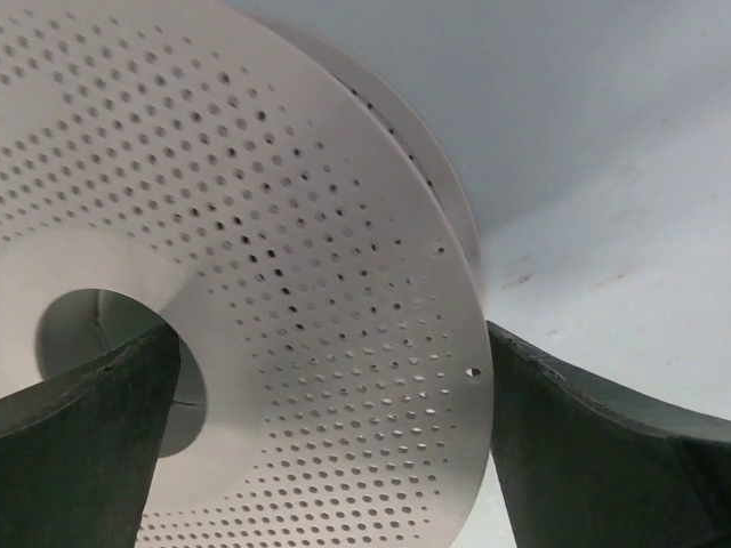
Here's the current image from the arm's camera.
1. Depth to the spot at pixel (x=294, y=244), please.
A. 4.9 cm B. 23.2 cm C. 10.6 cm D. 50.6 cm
C
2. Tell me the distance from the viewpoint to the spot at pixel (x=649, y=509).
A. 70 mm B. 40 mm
A
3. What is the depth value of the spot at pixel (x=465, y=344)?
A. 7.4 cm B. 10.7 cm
B
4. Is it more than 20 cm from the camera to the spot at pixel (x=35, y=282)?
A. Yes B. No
B
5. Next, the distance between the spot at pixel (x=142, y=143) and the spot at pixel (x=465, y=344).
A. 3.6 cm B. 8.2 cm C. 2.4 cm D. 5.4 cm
B
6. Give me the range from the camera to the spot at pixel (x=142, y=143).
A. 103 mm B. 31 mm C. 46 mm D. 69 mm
A
